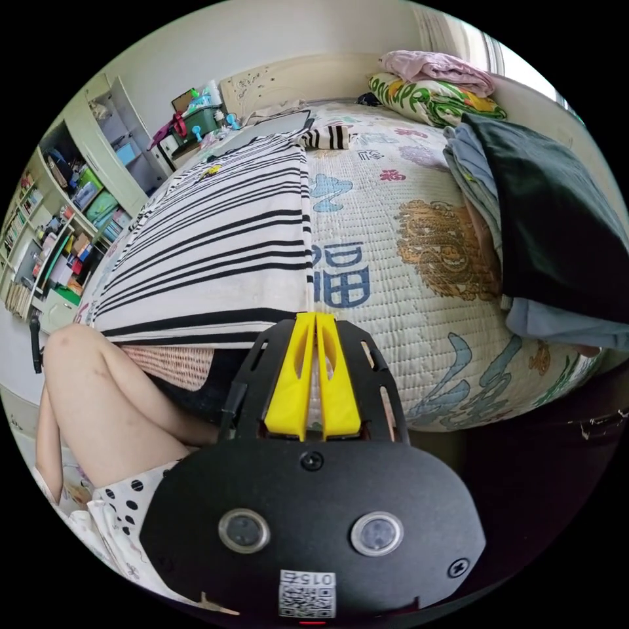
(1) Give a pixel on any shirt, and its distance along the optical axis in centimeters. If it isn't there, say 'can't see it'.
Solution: (223, 242), 30 cm
